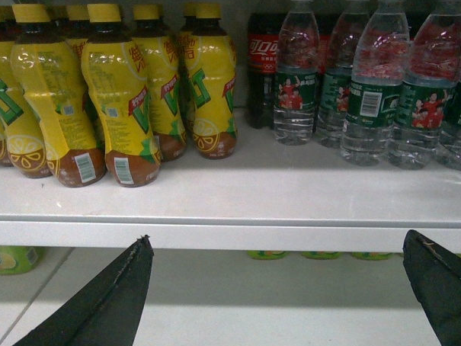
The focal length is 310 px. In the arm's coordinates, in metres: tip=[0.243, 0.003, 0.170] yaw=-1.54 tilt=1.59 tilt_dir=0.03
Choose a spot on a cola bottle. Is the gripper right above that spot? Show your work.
Cola bottle: at (263, 60)
Spot straight below the gripper: below the picture
Error right in the picture ≈ 0.021 m
Error up in the picture ≈ 0.448 m
Picture right, in the arm's axes = (cos(yaw), sin(yaw)) = (cos(-1.54), sin(-1.54)) = (0.031, -1.000)
Picture up, in the arm's axes = (-sin(yaw), cos(yaw)) = (1.000, 0.031)
Move = error right · picture right + error up · picture up = 0.021 · (0.031, -1.000) + 0.448 · (1.000, 0.031) = (0.449, -0.007) m
Target = tip + move = (0.243, 0.003) + (0.449, -0.007) = (0.692, -0.004) m
Length of the move = √(0.449² + (-0.007)²) = 0.449 m
Lined up (within 0.02 m)? 0.449 ≥ 0.02, so no
